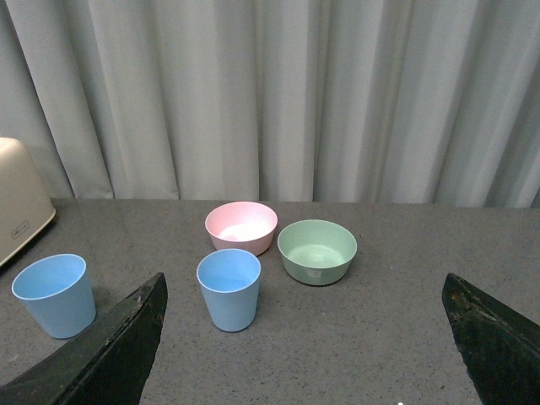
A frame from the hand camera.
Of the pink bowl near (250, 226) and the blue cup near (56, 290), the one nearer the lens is the blue cup.
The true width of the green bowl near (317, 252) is 113 millimetres.
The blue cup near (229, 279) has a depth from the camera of 446 millimetres.
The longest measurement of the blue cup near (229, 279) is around 100 millimetres.
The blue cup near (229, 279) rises 83 millimetres from the table.
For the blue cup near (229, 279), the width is 65 millimetres.
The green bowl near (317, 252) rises 47 millimetres from the table.
